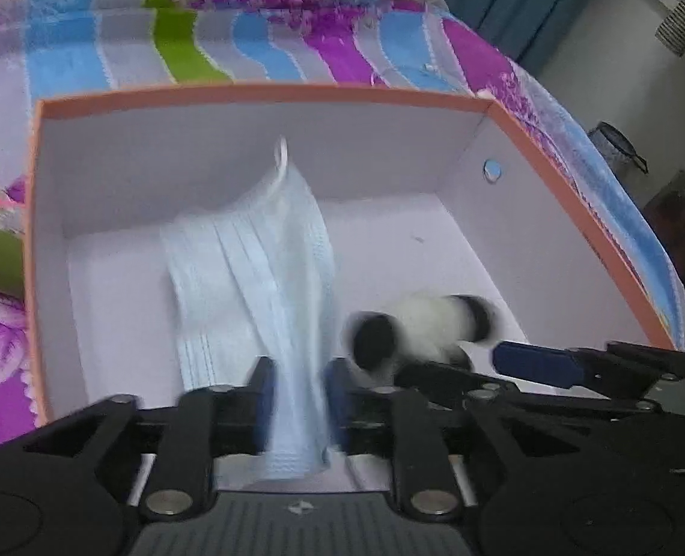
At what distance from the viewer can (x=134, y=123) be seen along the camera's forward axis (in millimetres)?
217

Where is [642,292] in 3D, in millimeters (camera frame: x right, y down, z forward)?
(206, 11, 259)

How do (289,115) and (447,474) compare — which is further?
(289,115)

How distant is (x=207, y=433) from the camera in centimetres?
7.8

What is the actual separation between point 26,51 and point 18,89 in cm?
6.1

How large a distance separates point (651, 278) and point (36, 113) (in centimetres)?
63.1

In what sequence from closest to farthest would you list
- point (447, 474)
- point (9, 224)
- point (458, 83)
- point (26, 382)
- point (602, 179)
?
1. point (447, 474)
2. point (26, 382)
3. point (9, 224)
4. point (602, 179)
5. point (458, 83)

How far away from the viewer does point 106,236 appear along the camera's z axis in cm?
27.6

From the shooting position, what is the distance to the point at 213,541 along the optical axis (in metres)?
0.05

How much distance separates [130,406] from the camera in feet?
0.28

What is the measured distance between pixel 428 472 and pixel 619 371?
0.16m

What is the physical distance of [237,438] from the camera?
0.297 feet

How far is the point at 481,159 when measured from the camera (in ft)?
1.20

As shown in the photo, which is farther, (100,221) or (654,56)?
(654,56)

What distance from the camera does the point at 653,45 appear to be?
1435mm

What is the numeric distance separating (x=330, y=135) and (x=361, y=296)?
0.381ft

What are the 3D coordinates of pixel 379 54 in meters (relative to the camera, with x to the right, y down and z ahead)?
(0.054, -0.296, 0.547)

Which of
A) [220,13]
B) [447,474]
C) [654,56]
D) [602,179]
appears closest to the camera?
[447,474]

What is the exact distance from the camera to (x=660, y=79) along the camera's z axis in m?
1.49

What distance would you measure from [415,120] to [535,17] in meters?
1.94

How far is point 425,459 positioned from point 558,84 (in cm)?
234.6

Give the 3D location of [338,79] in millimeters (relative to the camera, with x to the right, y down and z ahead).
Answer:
(-1, -225, 477)

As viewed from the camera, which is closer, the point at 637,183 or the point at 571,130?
the point at 571,130
